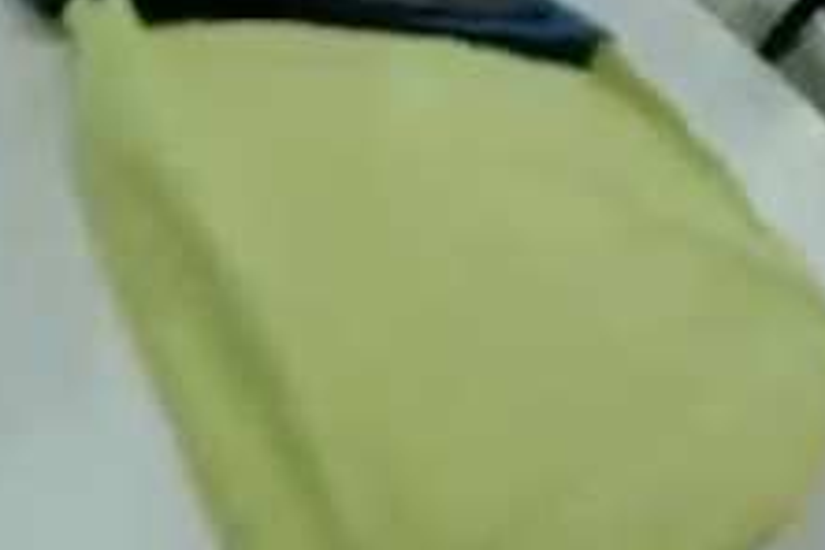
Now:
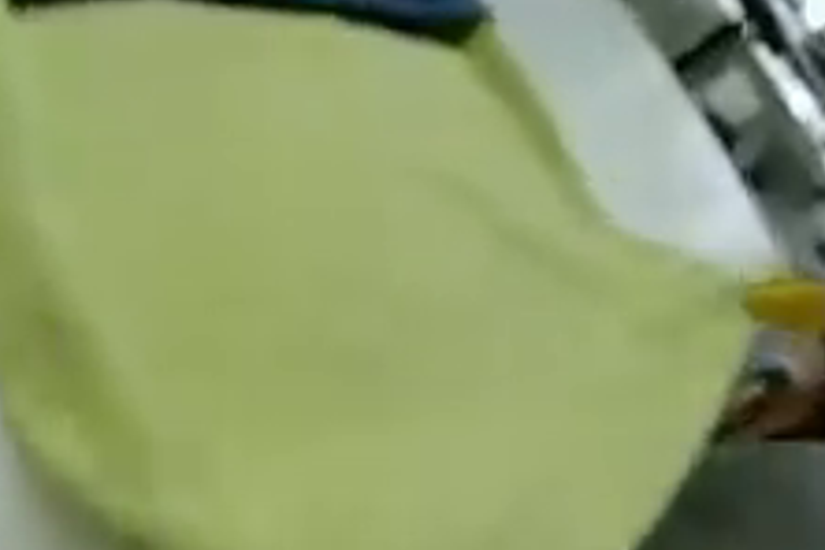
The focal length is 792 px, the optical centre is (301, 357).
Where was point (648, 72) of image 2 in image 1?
[817, 136]
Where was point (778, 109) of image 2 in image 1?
out of view
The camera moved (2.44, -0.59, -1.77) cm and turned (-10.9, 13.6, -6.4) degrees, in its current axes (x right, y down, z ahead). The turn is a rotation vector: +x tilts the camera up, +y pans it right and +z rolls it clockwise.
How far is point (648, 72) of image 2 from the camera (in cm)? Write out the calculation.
In image 1: (817, 136)
Lens distortion: too large to triangulate
Depth ≈ 68.8 cm
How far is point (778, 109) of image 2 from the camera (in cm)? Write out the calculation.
In image 1: out of view, so can't triangulate
Depth ≈ 177.1 cm
